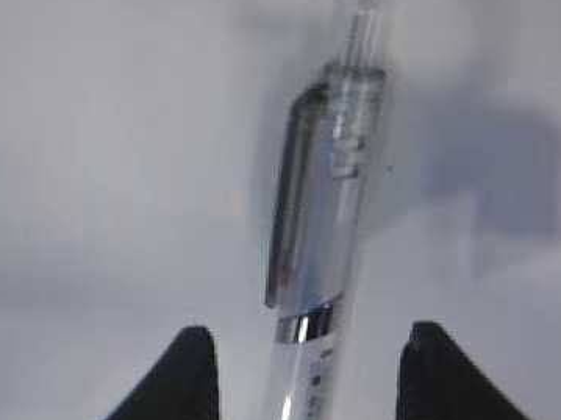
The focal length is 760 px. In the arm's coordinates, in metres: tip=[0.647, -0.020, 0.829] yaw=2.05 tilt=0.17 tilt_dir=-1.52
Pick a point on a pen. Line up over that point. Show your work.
Pen: at (318, 309)
Going straight down, the gripper lands at: (318, 283)
Offset right in the image ≈ 0.000 m
Offset up in the image ≈ -0.004 m
Image right, in the arm's axes = (cos(yaw), sin(yaw)) = (cos(2.05), sin(2.05)) = (-0.461, 0.887)
Image up, in the arm's axes = (-sin(yaw), cos(yaw)) = (-0.887, -0.461)
Move = offset right × image right + offset up × image up = 0.000 × (-0.461, 0.887) + (-0.004) × (-0.887, -0.461) = (0.004, 0.002) m
Goal = tip + move = (0.647, -0.020) + (0.004, 0.002) = (0.651, -0.018) m
Distance to move = √(0.004² + 0.002²) = 0.004 m
Lined up before moving (within 0.02 m)? 0.004 < 0.02, so yes
